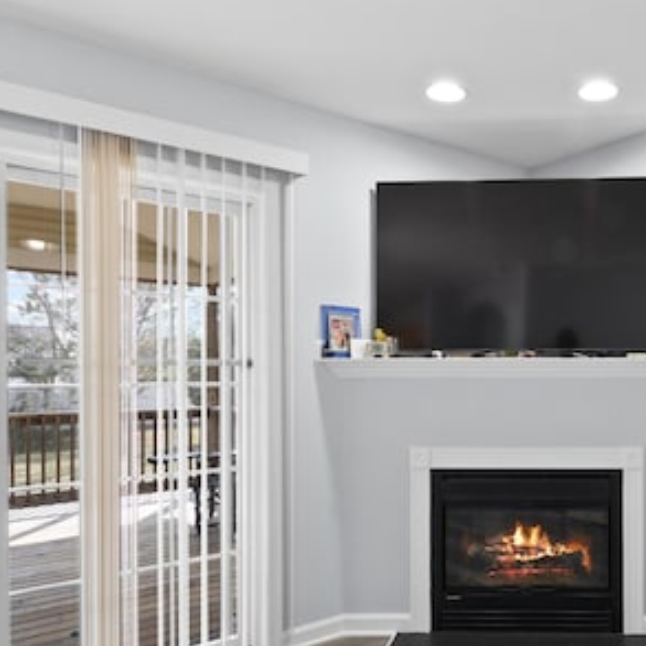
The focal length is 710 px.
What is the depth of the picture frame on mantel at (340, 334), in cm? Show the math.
Opposite edges: (340, 305), (340, 357)
Actual span ~ 24.3 cm
Span in the image = 357 - 305 = 52 px
Depth = focal length * actual span / span in the image = 710 * 24.3 / 52 = 331.8 cm
